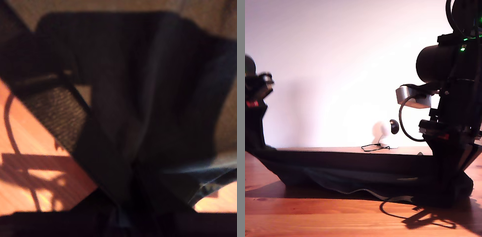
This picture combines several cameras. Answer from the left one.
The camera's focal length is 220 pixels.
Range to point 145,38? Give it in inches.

5.4in

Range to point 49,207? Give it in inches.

6.4in

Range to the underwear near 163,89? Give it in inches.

5.6in

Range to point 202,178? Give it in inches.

5.8in

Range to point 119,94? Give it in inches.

5.8in

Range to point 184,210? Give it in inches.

3.0in

